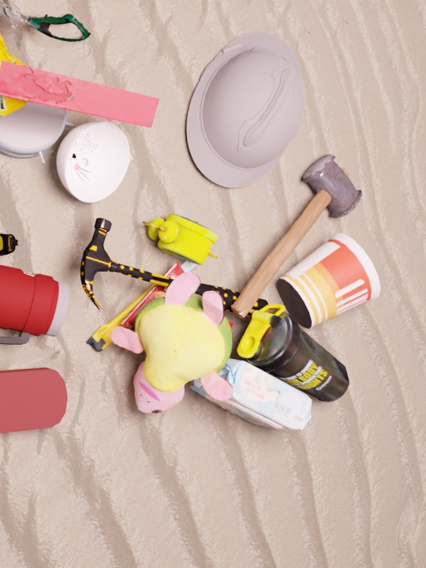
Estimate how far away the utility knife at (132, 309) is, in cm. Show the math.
Opposite edges: (91, 347), (188, 266)
Physical span parallel to the image plane ≈ 19.2 cm
Apparent span = √((188 − 91)² + (347 − 266)²) = 126 px
Focal length ≈ 720 px
Distance from the camera = focal length × physical span ÷ apparent span = 720 × 19.2 ÷ 126 = 109.7 cm
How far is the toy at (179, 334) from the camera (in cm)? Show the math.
Opposite edges: (173, 279), (172, 406)
Physical span parallel to the image plane ≈ 18.0 cm
Apparent span = √((173 − 172)² + (406 − 279)²) = 127 px
Distance from the camera = focal length × physical span ÷ apparent span = 720 × 18.0 ÷ 127 = 102.0 cm
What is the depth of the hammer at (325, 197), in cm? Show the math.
Opposite edges: (231, 309), (354, 185)
Physical span parallel to the image plane ≈ 27.6 cm
Apparent span = √((354 − 231)² + (309 − 185)²) = 175 px
Distance from the camera = focal length × physical span ÷ apparent span = 720 × 27.6 ÷ 175 = 113.6 cm
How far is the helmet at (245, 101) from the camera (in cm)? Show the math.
Opposite edges: (243, 35), (243, 187)
Physical span parallel to the image plane ≈ 23.3 cm
Apparent span = 187 − 35 = 152 px
Distance from the camera = focal length × physical span ÷ apparent span = 720 × 23.3 ÷ 152 = 110.4 cm
